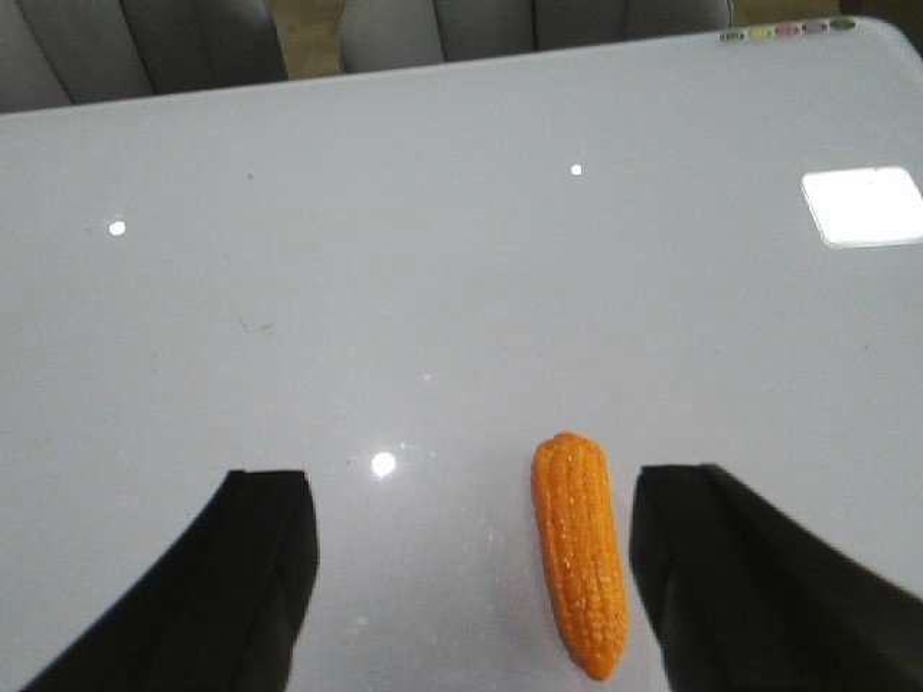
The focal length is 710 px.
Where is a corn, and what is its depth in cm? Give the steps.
Position in the image: (580, 551)
Edges: (542, 562), (618, 551)
Span in pixels = √((618 - 542)² + (562 - 551)²) = 77 px
True span ≈ 4.1 cm
Distance from the camera = focal length · true span / span in pixels = 710 · 4.1 / 77 = 37.8 cm
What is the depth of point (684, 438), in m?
0.46
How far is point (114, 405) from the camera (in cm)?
55.2
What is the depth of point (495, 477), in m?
0.47
